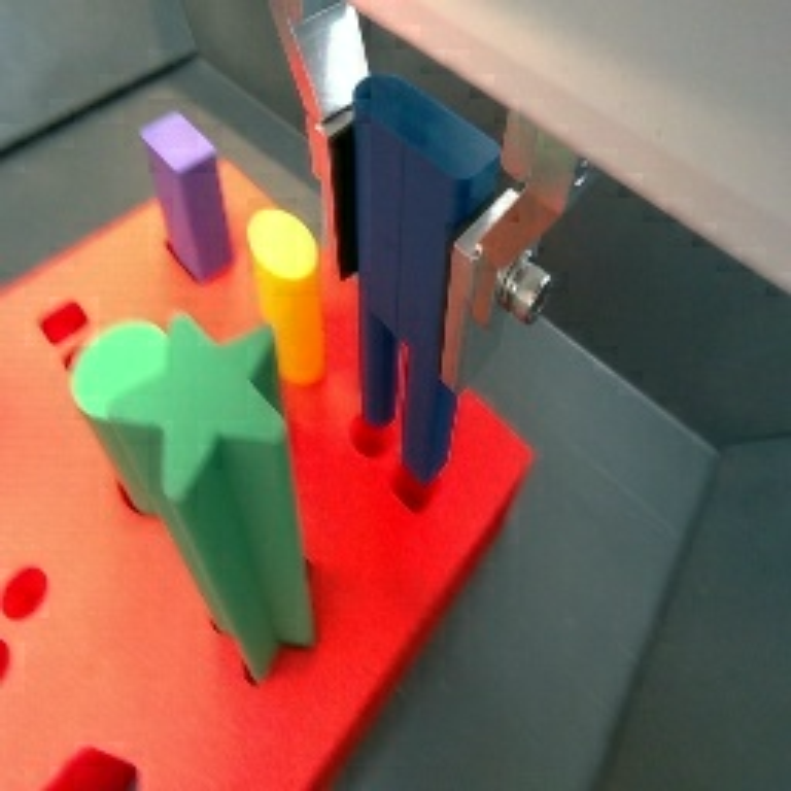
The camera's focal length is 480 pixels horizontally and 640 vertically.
Prompt: Quick one: is the yellow cylinder at column 288, row 295 under 10 millimetres wide?
Response: No.

Prompt: Who's closer to the camera, the board at column 372, row 588 or the purple peg at column 186, row 186?
Response: The board.

Prompt: Which is at less depth: the yellow cylinder at column 288, row 295 or the green star peg at column 193, row 465?
Response: The green star peg.

